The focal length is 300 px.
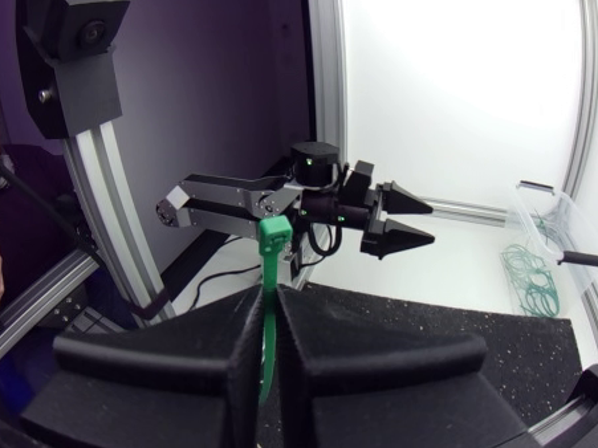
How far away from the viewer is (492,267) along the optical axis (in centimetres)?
59.6

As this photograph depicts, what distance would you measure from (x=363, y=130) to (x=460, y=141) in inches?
10.59

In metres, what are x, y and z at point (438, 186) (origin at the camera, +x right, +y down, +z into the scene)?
(0.394, -0.102, 0.782)

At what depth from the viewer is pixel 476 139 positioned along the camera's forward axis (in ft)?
2.216

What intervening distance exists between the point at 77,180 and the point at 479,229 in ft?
2.804

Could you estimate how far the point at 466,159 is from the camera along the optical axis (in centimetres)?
71.5

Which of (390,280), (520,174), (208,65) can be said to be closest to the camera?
(390,280)

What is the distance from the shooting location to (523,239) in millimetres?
470

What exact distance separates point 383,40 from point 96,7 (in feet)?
2.331

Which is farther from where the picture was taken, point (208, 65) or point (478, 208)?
point (208, 65)

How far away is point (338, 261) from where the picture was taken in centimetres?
65.3

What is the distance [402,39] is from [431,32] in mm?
80

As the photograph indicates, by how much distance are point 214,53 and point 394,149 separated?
1.528 m

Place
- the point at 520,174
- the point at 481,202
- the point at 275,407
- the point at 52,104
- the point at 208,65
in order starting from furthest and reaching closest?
the point at 208,65 > the point at 481,202 > the point at 520,174 > the point at 275,407 > the point at 52,104

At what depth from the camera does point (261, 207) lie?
45.9 centimetres

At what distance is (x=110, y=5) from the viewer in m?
0.106

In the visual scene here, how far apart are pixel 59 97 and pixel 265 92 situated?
2.611 m

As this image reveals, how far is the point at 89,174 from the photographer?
0.152 m

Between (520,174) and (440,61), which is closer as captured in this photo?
(440,61)

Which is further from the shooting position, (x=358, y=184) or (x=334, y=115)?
(x=334, y=115)

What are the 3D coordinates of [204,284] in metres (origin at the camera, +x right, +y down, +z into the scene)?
(-0.195, 0.128, 0.602)

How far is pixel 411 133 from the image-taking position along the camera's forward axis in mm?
735

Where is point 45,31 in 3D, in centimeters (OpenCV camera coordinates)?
(-13.4, -10.4, 9.2)
